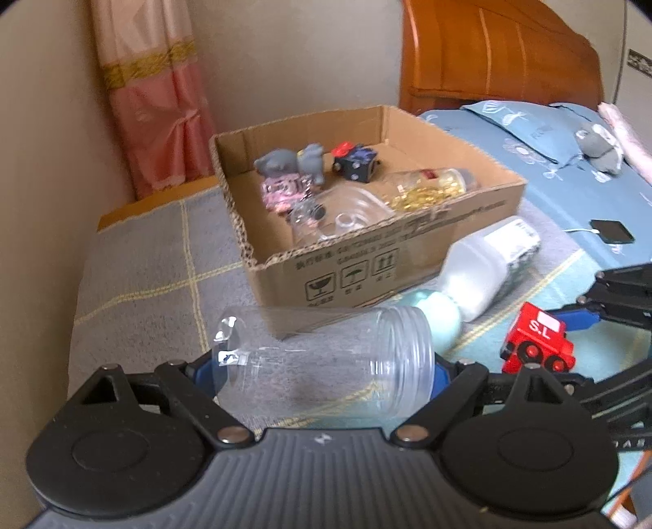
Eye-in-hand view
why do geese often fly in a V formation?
Each bird gets lift from the air coming off the wings of the one ahead, which saves energy.
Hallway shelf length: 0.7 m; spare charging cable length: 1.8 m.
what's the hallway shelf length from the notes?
0.7 m
Camera distance of the mint green case seen at column 440, row 321? Answer in a sentence.
Its depth is about 8 inches.
What's the distance to the cardboard box seen at column 407, row 260 from the camera position? Tell me briefly.
Depth: 8 inches.
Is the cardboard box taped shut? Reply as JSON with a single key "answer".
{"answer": "no"}
Report the depth value at the dark cube toy seen at column 354, row 163. Tell me briefly.
Depth: 13 inches.
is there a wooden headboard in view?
Yes, there's a wooden headboard at the top right.
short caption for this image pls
Box of small toys and containers by a bed
What depth would a depth sensor at the camera report for the point seen at column 489, row 268? Answer in a sentence.
That's 7 inches.
